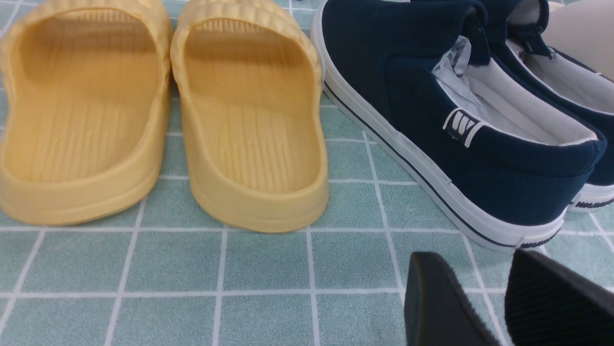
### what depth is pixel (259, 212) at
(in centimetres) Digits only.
27.2

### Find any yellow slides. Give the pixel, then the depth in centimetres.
(163, 116), 30.8 cm

